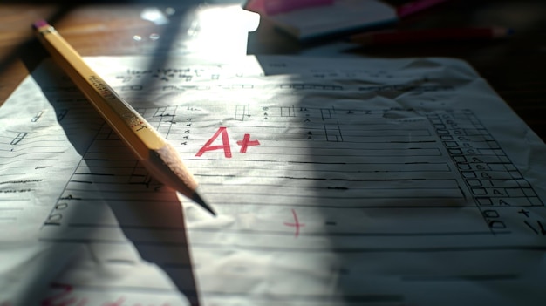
How long does the red pen at (427, 36) measure from end to end in mm? No need to be exact. Number only.

128

Jaw opening for the red pen at (427, 36) in mm? No need to be exact. Number only.

10

Checking: how far is the red pen at (427, 36) from my camera right now in mm? No need to be exact. Number only.

460

dist the red pen at (427, 36) to the pencil at (122, 118) in mm? No need to be exact. Number only.

268

